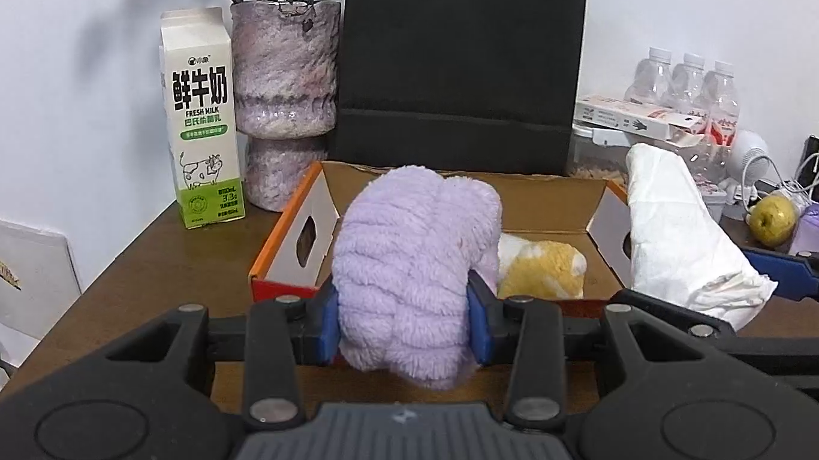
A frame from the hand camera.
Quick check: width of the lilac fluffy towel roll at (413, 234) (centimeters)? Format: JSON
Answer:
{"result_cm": 4.0}
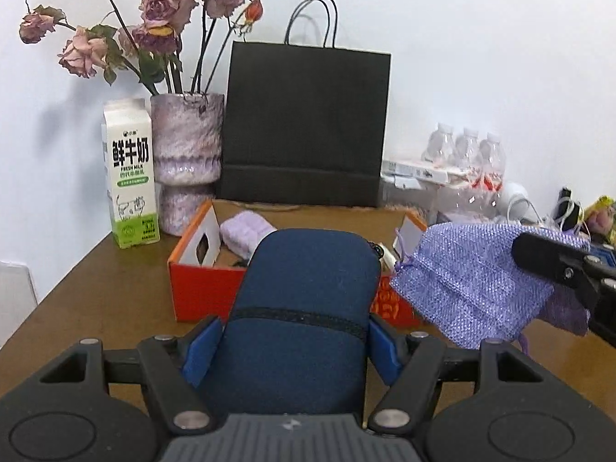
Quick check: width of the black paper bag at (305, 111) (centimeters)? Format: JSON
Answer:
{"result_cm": 25.0}
